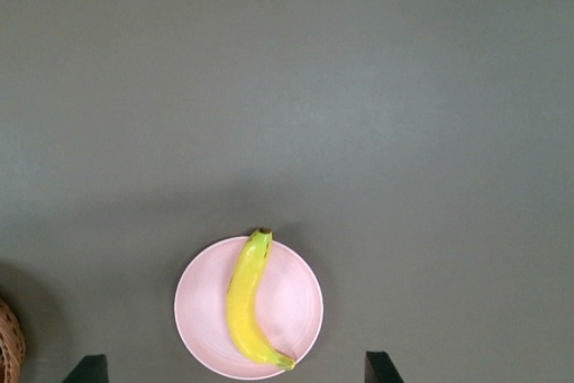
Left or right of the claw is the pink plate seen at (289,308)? Right.
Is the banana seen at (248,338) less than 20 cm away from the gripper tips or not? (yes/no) No.
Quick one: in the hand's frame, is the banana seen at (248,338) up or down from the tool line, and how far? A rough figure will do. Down by 16 cm.
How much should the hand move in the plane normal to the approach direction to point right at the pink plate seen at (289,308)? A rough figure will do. Right by 5 cm, down by 13 cm.
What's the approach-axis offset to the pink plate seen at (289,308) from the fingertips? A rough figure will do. 41 cm.
